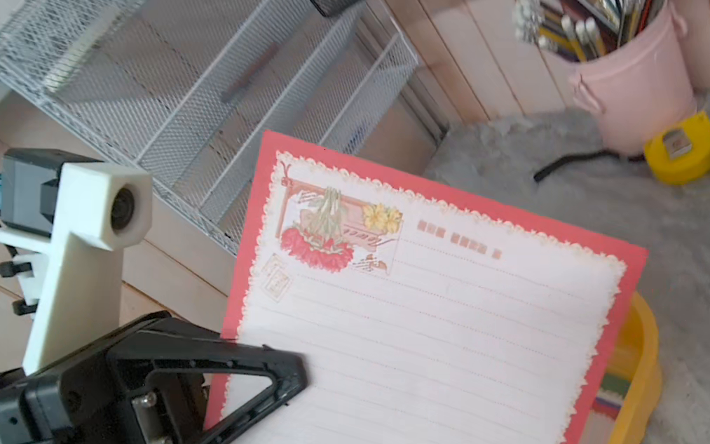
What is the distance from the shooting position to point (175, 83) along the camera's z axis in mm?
553

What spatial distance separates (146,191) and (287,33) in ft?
1.429

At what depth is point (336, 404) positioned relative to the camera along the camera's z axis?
202 millimetres

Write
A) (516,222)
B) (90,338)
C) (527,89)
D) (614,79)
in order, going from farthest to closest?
(527,89)
(614,79)
(90,338)
(516,222)

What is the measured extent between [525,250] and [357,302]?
0.072 meters

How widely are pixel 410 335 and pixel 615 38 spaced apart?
0.355 metres

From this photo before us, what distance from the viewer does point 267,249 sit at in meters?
0.209

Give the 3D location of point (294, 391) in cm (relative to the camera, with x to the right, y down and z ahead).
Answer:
(-2.5, 6.9, 20.4)

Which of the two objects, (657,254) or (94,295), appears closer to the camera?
(94,295)

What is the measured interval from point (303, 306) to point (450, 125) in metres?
0.617

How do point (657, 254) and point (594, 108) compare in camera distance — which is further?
point (594, 108)

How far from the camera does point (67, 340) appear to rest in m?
0.195

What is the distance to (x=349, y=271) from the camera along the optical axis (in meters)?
0.199

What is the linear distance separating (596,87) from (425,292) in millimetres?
338

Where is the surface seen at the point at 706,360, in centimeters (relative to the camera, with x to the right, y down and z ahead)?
(25.0, 9.1, 29.5)

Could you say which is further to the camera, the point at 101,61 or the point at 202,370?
the point at 101,61

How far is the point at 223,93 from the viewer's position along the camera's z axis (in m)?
0.575

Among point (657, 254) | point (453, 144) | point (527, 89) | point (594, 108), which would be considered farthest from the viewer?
point (453, 144)

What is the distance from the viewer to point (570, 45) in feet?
1.363

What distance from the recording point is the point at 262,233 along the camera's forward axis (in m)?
0.210

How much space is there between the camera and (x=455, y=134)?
2.421ft

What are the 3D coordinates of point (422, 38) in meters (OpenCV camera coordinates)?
(0.102, -0.243, 0.702)
